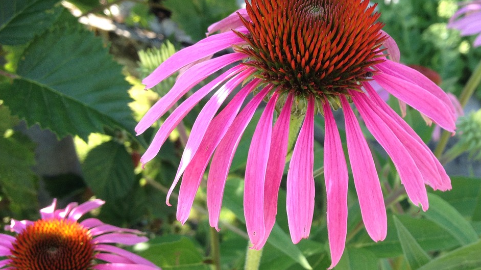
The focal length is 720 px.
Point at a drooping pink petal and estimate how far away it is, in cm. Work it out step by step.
Pixel: (335, 186)
Endpoints: (327, 102), (338, 262)
Span in pixels = sqrt((338 - 327)^2 + (262 - 102)^2) = 160 px
Real span ≈ 3.9 cm
Distance = focal length * real span / span in pixels = 720 * 3.9 / 160 = 17.6 cm
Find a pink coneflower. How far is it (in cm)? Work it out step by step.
Pixel: (298, 81)
Endpoints: (144, 81), (453, 128)
Span in pixels = sqrt((453 - 144)^2 + (128 - 81)^2) = 313 px
Real span ≈ 8.2 cm
Distance = focal length * real span / span in pixels = 720 * 8.2 / 313 = 18.9 cm
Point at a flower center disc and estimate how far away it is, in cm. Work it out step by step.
Pixel: (312, 33)
Endpoints: (247, 9), (383, 59)
Span in pixels = sqrt((383 - 247)^2 + (59 - 9)^2) = 145 px
Real span ≈ 3.9 cm
Distance = focal length * real span / span in pixels = 720 * 3.9 / 145 = 19.4 cm
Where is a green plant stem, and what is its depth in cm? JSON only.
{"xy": [465, 97], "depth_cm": 31.3}
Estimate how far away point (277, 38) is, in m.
0.19
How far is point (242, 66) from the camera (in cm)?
19.7
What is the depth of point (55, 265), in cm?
22.3
